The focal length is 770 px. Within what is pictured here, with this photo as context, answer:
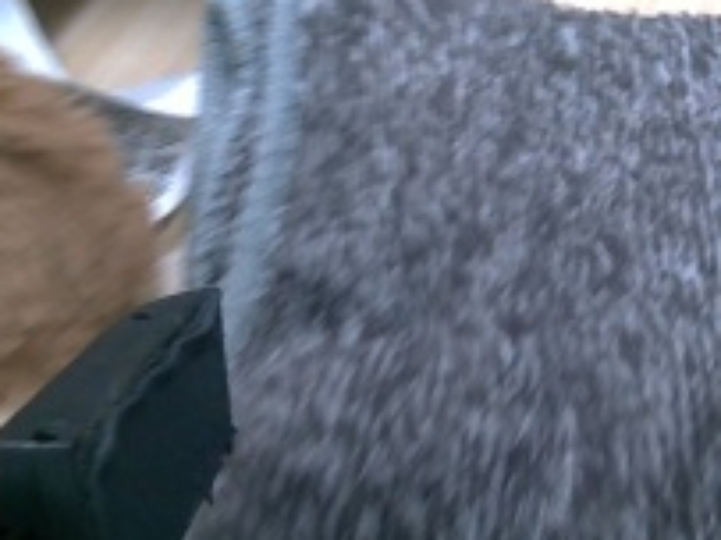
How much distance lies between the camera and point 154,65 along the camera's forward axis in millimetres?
186

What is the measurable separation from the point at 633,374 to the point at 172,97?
0.385 ft

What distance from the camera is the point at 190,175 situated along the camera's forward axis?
0.539ft

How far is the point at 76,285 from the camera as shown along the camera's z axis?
0.449ft

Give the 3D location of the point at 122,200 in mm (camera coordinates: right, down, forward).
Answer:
(-41, -12, 142)

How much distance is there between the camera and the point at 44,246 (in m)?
0.132

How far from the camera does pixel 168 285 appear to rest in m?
0.151

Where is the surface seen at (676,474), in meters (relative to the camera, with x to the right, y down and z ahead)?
(0.054, 0.035, 0.125)

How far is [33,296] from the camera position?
0.132 m

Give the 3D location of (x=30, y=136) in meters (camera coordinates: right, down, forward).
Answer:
(-0.051, -0.021, 0.128)

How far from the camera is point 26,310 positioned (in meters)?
0.131

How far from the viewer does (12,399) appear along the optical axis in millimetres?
139

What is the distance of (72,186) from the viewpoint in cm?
13.3
